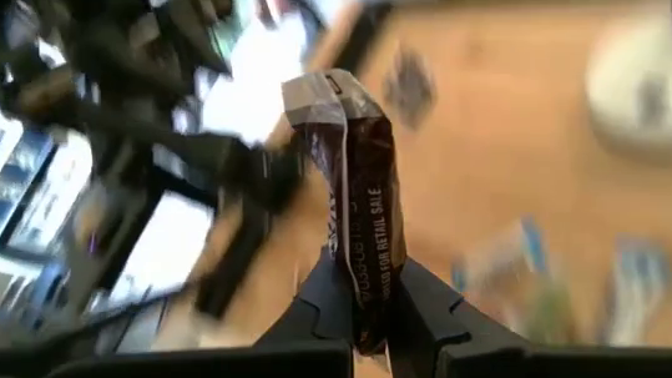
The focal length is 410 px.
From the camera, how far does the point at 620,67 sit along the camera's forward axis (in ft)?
1.155

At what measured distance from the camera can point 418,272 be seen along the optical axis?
0.289 feet

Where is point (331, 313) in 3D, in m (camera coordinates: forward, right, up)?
(0.069, -0.001, -0.021)

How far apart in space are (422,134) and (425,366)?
0.487 m

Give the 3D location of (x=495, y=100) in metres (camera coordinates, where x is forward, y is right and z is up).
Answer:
(0.471, 0.186, 0.103)

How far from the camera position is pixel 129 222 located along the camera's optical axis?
102.0 cm

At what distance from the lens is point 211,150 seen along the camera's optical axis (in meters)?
0.580

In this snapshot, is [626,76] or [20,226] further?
[20,226]

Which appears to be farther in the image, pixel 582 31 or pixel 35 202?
pixel 35 202

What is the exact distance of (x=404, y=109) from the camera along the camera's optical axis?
57.3cm

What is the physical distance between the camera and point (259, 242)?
68.3 cm

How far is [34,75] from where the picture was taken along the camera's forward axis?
0.826 ft

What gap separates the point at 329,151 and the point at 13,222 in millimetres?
3626

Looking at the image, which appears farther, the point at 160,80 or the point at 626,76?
the point at 626,76

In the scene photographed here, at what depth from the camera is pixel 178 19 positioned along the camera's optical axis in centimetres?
28.5

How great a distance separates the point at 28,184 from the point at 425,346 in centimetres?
363.6

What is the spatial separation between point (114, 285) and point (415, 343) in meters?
1.139
